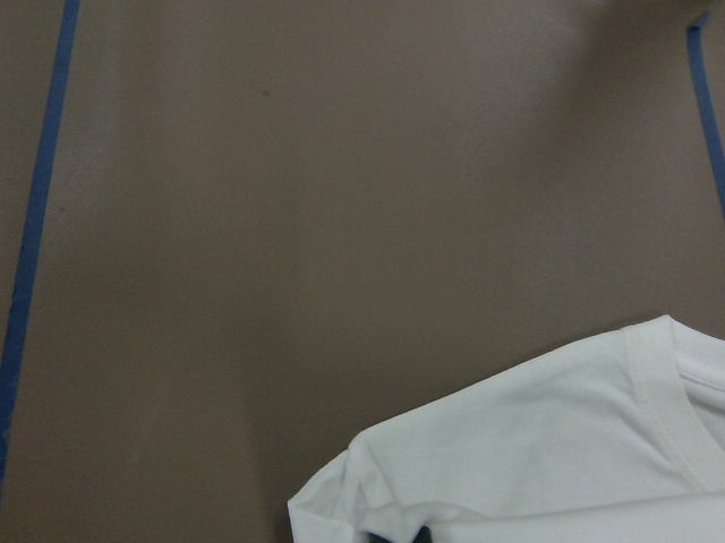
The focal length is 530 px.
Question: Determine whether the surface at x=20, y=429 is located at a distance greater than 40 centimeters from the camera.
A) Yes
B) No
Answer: B

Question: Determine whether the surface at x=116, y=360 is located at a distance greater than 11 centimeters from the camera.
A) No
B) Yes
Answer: B

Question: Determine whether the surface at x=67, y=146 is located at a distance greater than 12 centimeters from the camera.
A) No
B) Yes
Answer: B

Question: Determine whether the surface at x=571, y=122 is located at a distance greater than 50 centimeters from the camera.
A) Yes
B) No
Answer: B

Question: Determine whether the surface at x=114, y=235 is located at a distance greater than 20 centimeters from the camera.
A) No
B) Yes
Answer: B

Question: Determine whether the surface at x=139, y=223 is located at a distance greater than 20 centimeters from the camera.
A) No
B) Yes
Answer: B

